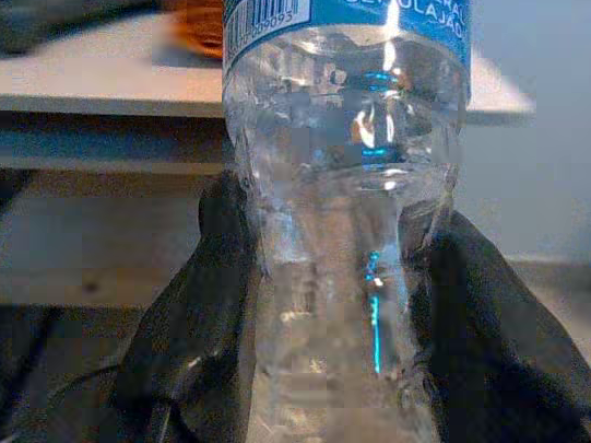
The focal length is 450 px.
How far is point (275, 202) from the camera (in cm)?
8.2
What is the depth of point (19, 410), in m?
0.82
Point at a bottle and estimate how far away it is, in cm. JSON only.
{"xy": [346, 10], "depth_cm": 7.5}
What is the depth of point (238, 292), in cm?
6.6
